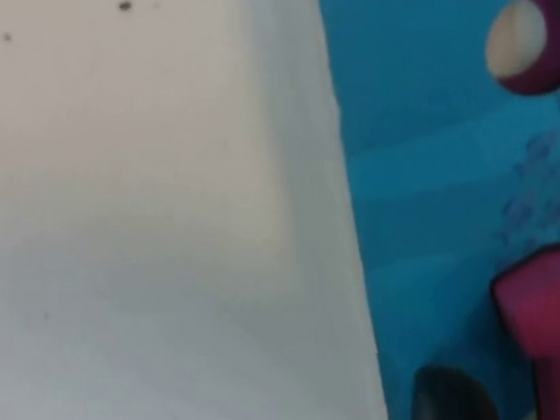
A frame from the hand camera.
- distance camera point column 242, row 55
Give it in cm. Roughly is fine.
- 11 centimeters.
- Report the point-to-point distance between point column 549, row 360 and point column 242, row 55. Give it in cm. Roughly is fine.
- 5 centimeters.
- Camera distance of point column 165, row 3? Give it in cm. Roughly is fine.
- 11 centimeters.
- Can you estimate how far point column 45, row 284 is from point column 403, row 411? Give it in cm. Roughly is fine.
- 5 centimeters.
